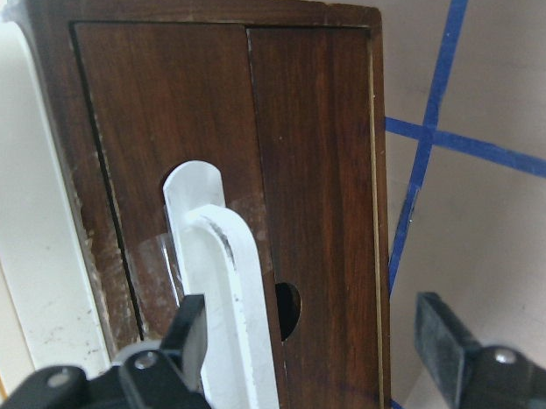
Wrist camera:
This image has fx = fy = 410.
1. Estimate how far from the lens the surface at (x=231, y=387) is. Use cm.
21.0
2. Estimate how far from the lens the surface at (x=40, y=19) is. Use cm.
14.1
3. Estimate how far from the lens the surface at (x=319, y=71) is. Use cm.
23.2
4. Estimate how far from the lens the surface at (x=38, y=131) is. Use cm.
14.8
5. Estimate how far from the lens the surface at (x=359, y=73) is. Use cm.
25.6
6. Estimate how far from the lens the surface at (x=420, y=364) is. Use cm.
31.6
